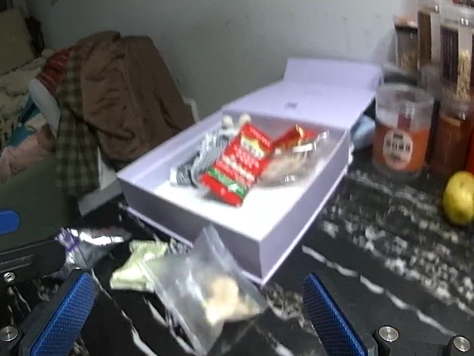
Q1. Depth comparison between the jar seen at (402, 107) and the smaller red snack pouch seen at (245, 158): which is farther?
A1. smaller red snack pouch

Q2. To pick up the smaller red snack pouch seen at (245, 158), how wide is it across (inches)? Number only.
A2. 2.1

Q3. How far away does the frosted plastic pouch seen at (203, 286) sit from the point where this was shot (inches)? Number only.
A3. 9.2

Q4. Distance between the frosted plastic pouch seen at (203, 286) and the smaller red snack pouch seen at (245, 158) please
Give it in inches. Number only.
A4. 7.6

